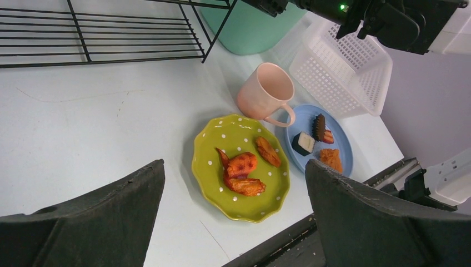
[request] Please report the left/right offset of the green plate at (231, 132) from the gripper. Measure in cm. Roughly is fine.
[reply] 1 centimetre left
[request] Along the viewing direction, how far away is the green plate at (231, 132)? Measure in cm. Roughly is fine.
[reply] 45 centimetres
